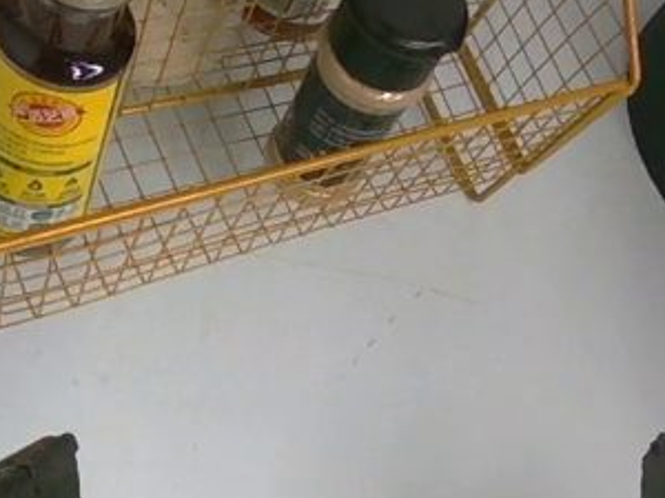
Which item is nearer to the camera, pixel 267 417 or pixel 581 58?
pixel 267 417

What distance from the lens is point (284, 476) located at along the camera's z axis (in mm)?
376

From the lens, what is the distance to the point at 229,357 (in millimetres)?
386

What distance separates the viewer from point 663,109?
0.49 meters

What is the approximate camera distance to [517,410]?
1.398 feet

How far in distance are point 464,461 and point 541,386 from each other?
0.187 ft

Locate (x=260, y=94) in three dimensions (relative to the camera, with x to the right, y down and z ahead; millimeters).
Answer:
(-31, -67, 425)

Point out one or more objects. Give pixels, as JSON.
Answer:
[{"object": "gold wire rack", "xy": [267, 94]}]

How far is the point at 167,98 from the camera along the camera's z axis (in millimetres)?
395

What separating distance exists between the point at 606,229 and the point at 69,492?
388 mm

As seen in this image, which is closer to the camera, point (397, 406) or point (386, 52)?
point (386, 52)

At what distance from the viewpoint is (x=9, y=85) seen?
25.6 cm

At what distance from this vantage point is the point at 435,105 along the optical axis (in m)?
0.47

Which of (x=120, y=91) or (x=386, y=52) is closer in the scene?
(x=120, y=91)

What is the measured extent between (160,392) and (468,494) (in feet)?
0.45

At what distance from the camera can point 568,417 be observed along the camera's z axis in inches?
17.10

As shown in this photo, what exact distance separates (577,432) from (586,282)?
3.06 inches

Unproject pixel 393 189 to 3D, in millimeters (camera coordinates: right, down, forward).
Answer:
(28, -26, 440)
